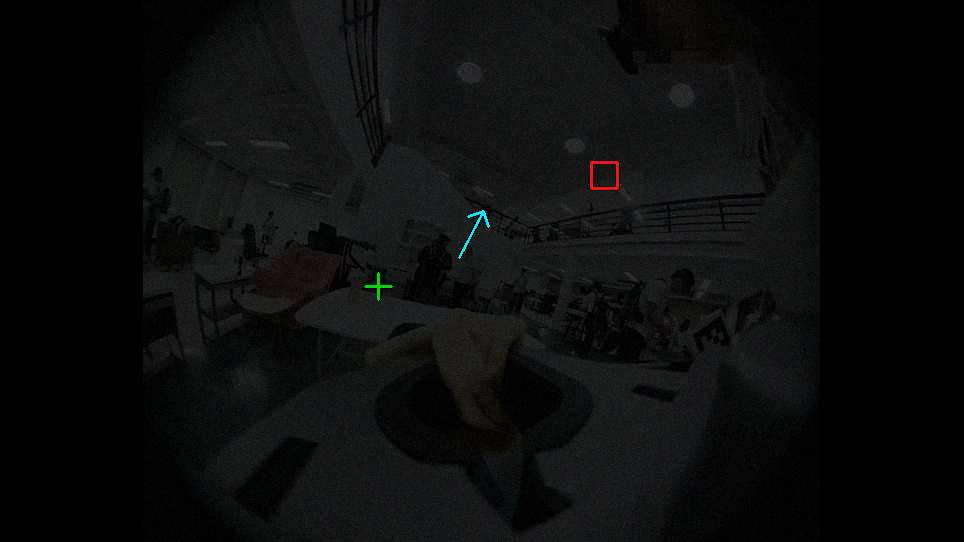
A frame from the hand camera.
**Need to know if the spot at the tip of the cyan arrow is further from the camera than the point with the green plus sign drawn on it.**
Yep

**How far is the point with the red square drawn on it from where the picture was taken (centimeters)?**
The camera is separated from the point with the red square drawn on it by 437 cm.

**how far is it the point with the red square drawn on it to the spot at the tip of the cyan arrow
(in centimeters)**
The segment joining the point with the red square drawn on it and the spot at the tip of the cyan arrow has a length of 484 cm.

